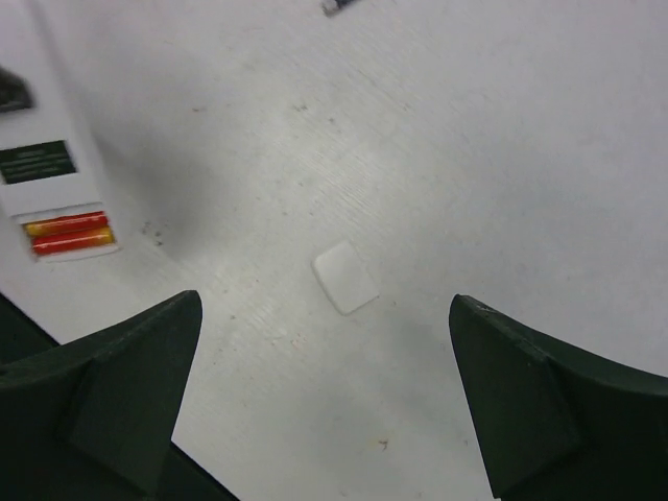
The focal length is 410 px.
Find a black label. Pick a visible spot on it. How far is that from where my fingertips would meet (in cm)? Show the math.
Where the fingertips would meet: at (323, 300), depth ≈ 14.9 cm
Black label: at (45, 161), depth ≈ 20.1 cm
Forward = object depth - fingertip depth = 20.1 - 14.9 = 5.2 cm
Right of the fingertips ≈ -13.9 cm
Down from the fingertips ≈ -6.2 cm
Total distance = √(forward² + right² + down²) = √(5.2² + (-13.9)² + (-6.2)²) = 16.1 cm
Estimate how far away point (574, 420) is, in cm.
7.3
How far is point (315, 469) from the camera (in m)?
0.311
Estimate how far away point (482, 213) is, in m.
0.305
